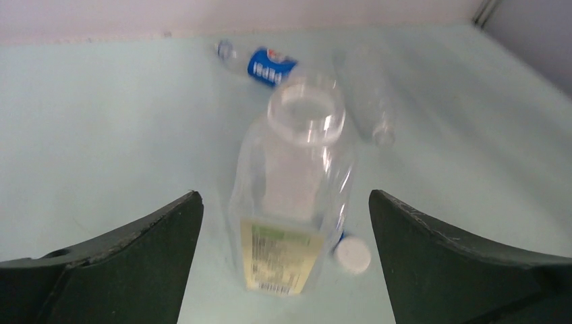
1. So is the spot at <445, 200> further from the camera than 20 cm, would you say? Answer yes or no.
yes
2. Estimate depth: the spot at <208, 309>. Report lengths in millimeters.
around 282 mm
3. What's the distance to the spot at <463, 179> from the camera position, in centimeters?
around 42.0 cm
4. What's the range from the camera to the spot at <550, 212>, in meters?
around 0.401 m
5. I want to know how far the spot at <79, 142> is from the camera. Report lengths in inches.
around 15.2 in
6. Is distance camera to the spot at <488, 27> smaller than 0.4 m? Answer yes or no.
no
